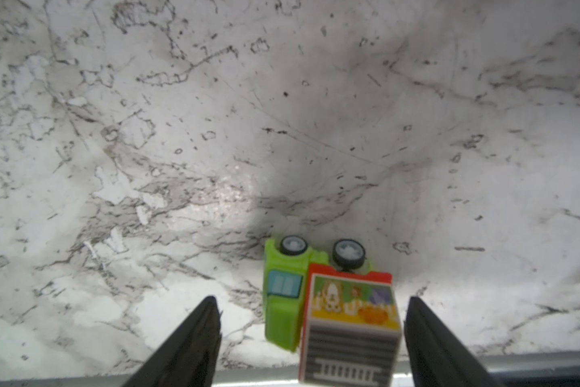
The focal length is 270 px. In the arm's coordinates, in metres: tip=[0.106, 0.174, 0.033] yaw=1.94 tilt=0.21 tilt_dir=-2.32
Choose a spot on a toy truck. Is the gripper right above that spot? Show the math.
Toy truck: at (316, 303)
Where the gripper would land: (311, 313)
Gap right in the image ≈ 0.002 m
Gap up in the image ≈ 0.011 m
Image right, in the arm's axes = (cos(yaw), sin(yaw)) = (cos(1.94), sin(1.94)) = (-0.361, 0.933)
Image up, in the arm's axes = (-sin(yaw), cos(yaw)) = (-0.933, -0.361)
Move = gap right × image right + gap up × image up = 0.002 × (-0.361, 0.933) + 0.011 × (-0.933, -0.361) = (-0.011, -0.002) m
Target = tip + move = (0.106, 0.174) + (-0.011, -0.002) = (0.095, 0.172) m
Length of the move = √((-0.011)² + (-0.002)²) = 0.011 m
Lined up (within 0.02 m)? 0.011 < 0.02, so yes
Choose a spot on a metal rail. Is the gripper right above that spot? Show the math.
Metal rail: at (63, 383)
Where the gripper would land: (311, 313)
Gap right in the image ≈ -0.137 m
Gap up in the image ≈ -0.078 m
Image right, in the arm's axes = (cos(yaw), sin(yaw)) = (cos(1.94), sin(1.94)) = (-0.361, 0.933)
Image up, in the arm's axes = (-sin(yaw), cos(yaw)) = (-0.933, -0.361)
Move = gap right × image right + gap up × image up = -0.137 × (-0.361, 0.933) + (-0.078) × (-0.933, -0.361) = (0.122, -0.100) m
Target = tip + move = (0.106, 0.174) + (0.122, -0.100) = (0.228, 0.074) m
Length of the move = √(0.122² + (-0.100)²) = 0.158 m
Lined up (within 0.02 m)? 0.158 ≥ 0.02, so no
